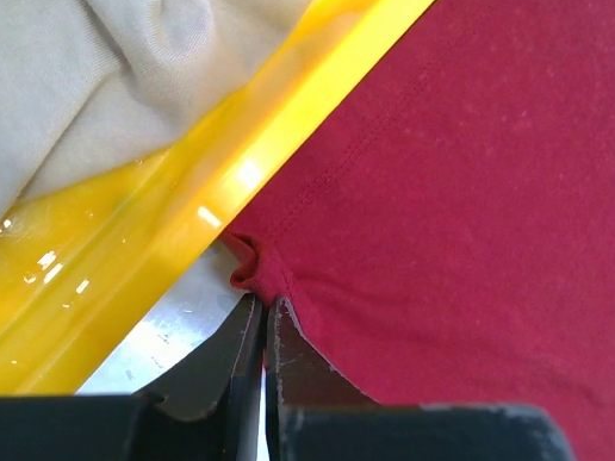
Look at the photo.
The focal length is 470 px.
Q1. Can you see whether the red shirt seen at (474, 154) or the spot at (490, 352) is farther from the camera?
A1. The spot at (490, 352).

Q2. Please determine how far apart the spot at (589, 433) and the red shirt seen at (474, 154) are. Use cm.
A2. 22.5 centimetres.

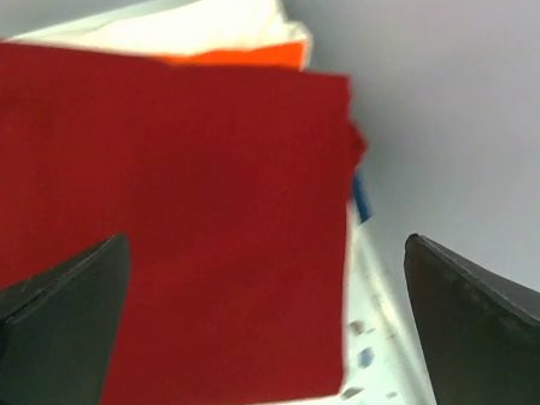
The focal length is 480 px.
Q3. Please determine how far apart the spot at (471, 165) and the bright orange folded t-shirt seen at (236, 53) are. Use cm.
A3. 17.3 centimetres.

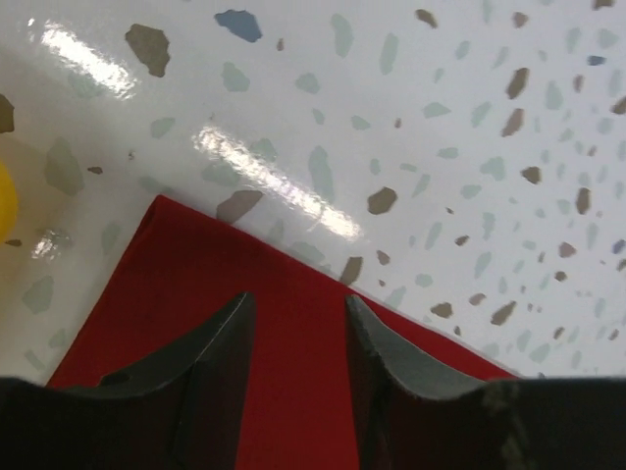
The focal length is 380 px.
Q4. Please determine how far apart the spot at (285, 236) and the red cloth seen at (176, 274) are. Use cm.
A4. 5.5 centimetres.

